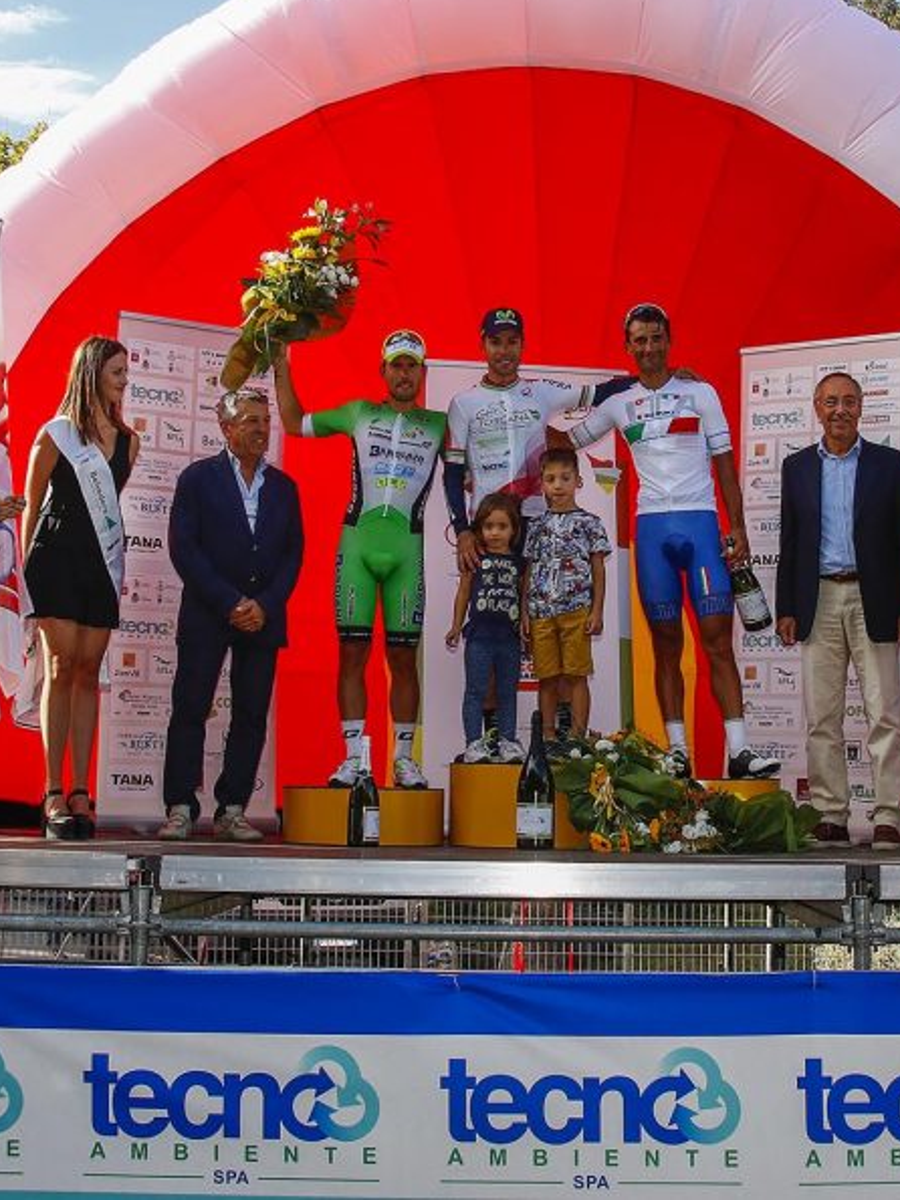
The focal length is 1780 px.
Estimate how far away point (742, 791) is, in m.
7.20
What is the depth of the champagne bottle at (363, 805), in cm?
698.0
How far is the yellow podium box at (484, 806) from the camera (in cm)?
709.4
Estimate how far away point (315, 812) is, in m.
7.05
